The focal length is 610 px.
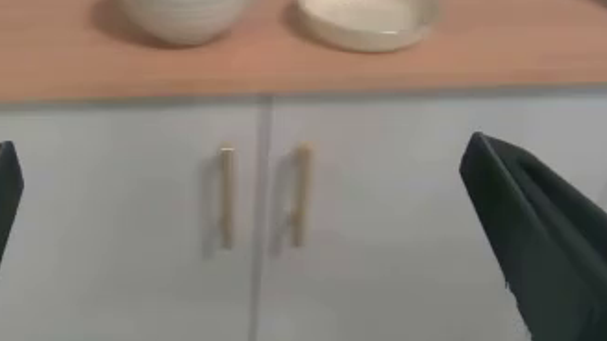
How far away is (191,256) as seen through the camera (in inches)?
27.60

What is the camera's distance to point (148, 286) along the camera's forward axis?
72.4 cm

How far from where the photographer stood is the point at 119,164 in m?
0.59

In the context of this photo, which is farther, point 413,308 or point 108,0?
point 413,308

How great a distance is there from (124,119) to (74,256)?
0.696 ft

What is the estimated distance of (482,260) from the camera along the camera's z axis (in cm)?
77.8

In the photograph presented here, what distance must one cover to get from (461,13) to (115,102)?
1.239ft

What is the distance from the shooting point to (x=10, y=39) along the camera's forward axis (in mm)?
541

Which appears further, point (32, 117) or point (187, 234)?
point (187, 234)

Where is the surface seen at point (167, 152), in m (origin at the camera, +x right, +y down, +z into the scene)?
(-0.136, -0.018, 0.588)

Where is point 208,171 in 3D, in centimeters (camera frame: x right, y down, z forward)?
(-10.0, 0.1, 61.8)

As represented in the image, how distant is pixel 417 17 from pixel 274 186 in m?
0.23

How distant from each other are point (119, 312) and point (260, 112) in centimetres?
35.2

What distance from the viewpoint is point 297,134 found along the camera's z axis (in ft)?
1.99

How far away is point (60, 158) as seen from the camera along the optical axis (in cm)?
56.7

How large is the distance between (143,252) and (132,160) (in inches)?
5.64

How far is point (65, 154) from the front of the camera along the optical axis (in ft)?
1.85

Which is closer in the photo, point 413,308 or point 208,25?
point 208,25

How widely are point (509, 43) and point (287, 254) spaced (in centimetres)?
32.4

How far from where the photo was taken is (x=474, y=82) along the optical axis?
578 mm

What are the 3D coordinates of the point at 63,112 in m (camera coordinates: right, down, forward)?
(-0.221, -0.054, 0.530)
